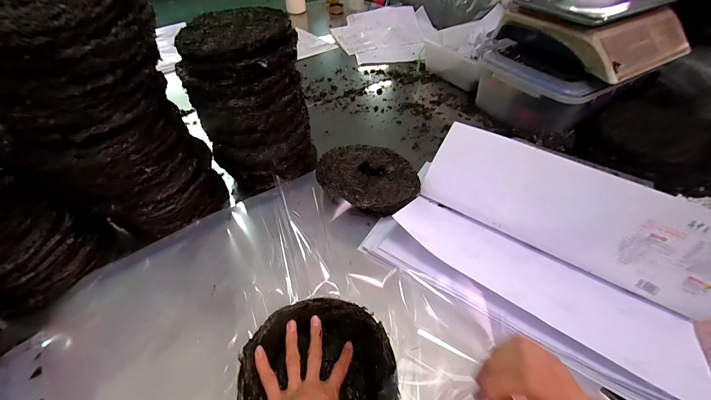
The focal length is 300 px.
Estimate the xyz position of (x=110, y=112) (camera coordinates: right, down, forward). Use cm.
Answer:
(-32.8, -11.7, 40.0)

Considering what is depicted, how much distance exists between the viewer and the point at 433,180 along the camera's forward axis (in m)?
0.623

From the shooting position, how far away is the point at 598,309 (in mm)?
482

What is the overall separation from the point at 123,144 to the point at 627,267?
32.13 inches

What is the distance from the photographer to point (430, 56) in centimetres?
105.1

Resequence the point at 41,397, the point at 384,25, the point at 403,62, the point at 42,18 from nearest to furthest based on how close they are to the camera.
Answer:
the point at 42,18 → the point at 41,397 → the point at 403,62 → the point at 384,25

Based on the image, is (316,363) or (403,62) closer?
(316,363)

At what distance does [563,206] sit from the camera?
0.529m

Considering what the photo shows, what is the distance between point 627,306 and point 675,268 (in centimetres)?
8.9

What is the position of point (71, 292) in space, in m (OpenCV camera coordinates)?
(-0.507, 0.165, 0.534)

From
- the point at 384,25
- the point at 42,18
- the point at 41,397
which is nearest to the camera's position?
the point at 42,18

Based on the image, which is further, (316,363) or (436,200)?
(436,200)

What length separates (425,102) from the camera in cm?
94.3

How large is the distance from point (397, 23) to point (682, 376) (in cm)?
140.4

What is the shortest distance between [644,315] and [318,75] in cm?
104.9

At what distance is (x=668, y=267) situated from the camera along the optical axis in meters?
0.469

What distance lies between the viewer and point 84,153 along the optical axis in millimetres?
414

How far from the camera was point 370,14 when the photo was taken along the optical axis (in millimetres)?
1390

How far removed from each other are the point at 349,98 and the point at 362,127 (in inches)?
7.02

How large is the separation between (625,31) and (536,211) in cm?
46.2

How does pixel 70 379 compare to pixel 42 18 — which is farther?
pixel 70 379

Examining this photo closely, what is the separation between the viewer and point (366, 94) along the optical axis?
0.988 meters

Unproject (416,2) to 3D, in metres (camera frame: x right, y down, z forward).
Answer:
(0.277, -0.896, 1.353)
